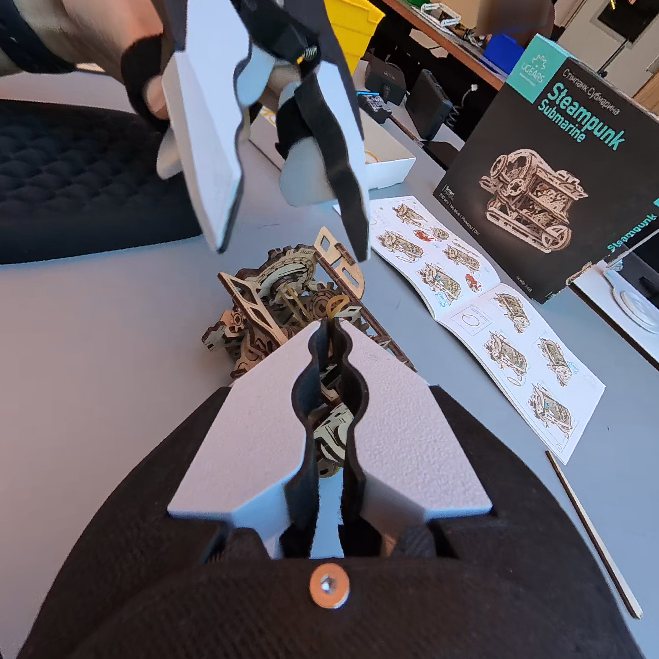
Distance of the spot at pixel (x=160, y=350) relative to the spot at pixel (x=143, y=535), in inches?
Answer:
5.7
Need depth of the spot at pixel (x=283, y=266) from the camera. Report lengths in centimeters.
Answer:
16.6
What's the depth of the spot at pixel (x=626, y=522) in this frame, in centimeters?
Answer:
24.0
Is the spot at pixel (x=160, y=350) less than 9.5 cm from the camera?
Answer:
no
